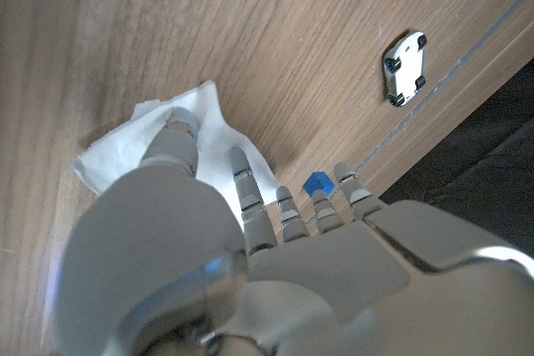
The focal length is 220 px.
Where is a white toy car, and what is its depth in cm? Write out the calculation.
Location: (404, 65)
Edges: (402, 105), (405, 35)
Size in pixels = sqrt((405 - 402)^2 + (105 - 35)^2) = 70 px
True size: about 5.8 cm
Depth = focal length * true size / size in pixels = 220 * 5.8 / 70 = 18.2 cm
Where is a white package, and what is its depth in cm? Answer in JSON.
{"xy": [133, 148], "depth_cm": 11.5}
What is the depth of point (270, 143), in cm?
17.0
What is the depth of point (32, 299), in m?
0.16
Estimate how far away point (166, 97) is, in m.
0.11
